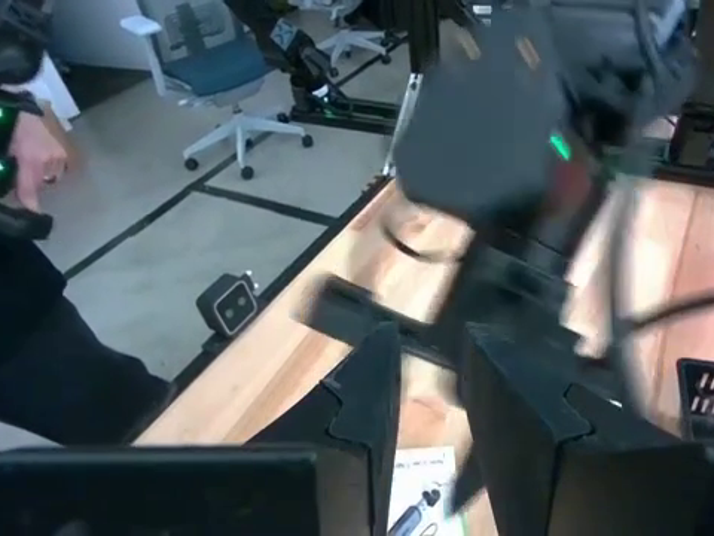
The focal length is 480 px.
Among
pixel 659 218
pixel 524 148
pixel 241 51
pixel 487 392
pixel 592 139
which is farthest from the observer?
pixel 241 51

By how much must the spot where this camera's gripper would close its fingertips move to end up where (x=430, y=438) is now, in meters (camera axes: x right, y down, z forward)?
(0.041, 0.118, 0.277)

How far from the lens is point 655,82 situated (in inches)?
7.89

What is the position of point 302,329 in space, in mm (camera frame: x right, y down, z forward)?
(-54, 63, 501)

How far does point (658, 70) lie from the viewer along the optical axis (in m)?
0.201

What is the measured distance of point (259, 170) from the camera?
2637 millimetres

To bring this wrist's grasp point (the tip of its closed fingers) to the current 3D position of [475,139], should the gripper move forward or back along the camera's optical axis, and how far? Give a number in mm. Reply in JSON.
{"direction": "forward", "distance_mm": 65}

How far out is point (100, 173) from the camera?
9.615 feet

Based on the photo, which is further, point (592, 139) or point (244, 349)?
point (244, 349)

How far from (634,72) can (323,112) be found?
720 mm

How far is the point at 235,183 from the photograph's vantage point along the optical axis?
2.576m

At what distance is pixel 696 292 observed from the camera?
44.8cm

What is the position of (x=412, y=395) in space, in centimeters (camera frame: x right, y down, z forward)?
(4.9, 11.0, 41.8)

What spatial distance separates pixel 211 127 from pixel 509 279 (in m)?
3.280

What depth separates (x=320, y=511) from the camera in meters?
0.037

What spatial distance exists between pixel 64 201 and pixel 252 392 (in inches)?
108.72

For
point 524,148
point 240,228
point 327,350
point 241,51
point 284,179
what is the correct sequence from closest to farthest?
1. point 524,148
2. point 327,350
3. point 240,228
4. point 284,179
5. point 241,51

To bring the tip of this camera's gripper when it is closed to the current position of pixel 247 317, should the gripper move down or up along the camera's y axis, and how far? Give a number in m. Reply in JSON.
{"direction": "down", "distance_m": 0.033}

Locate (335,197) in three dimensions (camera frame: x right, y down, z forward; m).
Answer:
(-0.098, -0.335, 2.318)

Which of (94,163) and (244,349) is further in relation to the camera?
(94,163)

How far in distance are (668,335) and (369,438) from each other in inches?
17.86

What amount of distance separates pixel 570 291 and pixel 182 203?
251.0cm

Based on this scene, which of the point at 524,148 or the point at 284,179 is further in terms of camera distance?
the point at 284,179

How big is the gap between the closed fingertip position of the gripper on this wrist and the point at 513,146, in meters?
0.093

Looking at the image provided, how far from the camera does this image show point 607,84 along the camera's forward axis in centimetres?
19.9

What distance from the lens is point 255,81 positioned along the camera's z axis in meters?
2.619

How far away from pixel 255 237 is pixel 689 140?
1.827m
